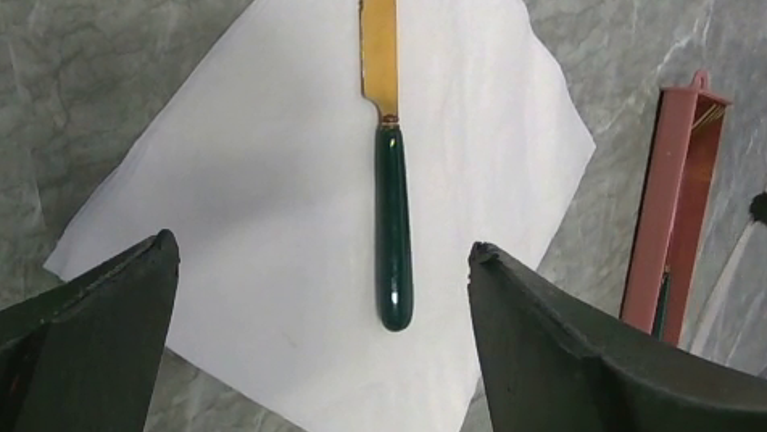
Of the long narrow reddish-brown tray seen at column 687, row 141 and the dark green handle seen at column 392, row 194, the object with the larger distance to the gripper's fingertips is the long narrow reddish-brown tray.
The move from the napkin seen at column 253, row 165 to the knife seen at column 377, row 21 in camera left/right, up/down and forward/back is 43 millimeters right, 54 millimeters up and 21 millimeters forward.
